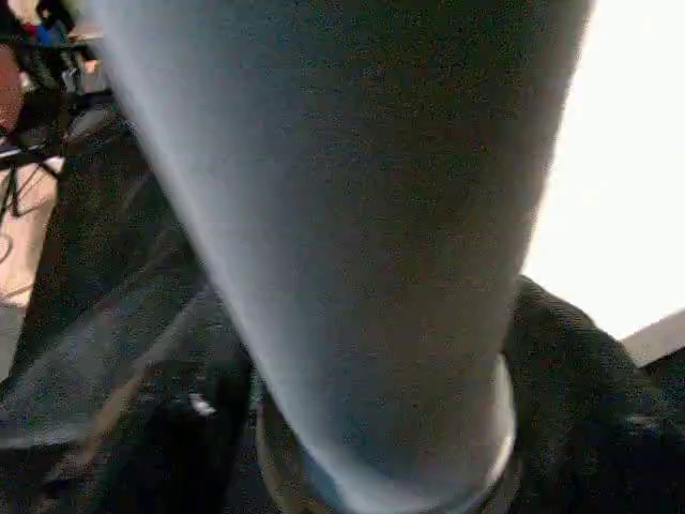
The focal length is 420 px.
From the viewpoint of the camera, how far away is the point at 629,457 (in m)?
0.058

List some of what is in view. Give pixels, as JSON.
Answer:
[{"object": "leg", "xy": [353, 214]}]
